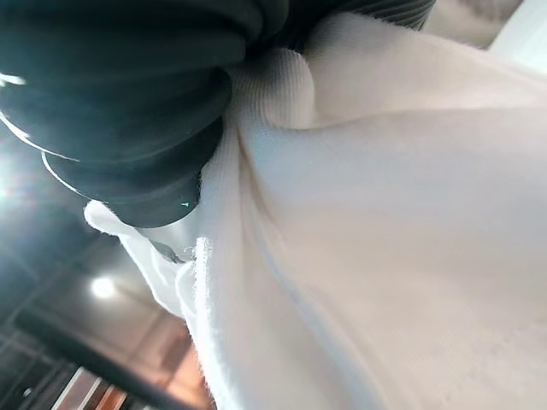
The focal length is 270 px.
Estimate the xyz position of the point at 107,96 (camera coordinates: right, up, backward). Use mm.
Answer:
(-39, 30, -68)

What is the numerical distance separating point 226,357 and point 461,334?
0.08 m

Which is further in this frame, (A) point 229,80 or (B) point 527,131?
(B) point 527,131

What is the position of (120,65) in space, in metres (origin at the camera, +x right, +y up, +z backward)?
(-0.025, 0.027, -0.049)

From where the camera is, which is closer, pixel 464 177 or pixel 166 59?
pixel 166 59

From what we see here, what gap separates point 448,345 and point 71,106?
0.403ft

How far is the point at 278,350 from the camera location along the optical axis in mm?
85

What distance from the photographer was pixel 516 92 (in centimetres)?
9.6

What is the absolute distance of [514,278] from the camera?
11.0 centimetres

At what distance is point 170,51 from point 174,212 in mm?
44

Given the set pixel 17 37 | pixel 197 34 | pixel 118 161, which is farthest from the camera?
pixel 118 161

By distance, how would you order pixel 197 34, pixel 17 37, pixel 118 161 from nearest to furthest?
pixel 17 37
pixel 197 34
pixel 118 161

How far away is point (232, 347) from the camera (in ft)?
0.26

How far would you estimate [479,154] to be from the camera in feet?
0.32

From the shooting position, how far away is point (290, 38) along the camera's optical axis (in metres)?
0.07

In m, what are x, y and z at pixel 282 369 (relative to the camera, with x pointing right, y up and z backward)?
(0.006, -0.048, -0.086)

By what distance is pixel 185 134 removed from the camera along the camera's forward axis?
0.08 meters

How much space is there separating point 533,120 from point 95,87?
139 millimetres

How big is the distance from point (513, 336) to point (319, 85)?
0.13m

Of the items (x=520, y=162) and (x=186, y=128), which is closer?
(x=186, y=128)

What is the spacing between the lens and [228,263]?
0.07 m

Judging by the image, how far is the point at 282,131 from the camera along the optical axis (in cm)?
6.1
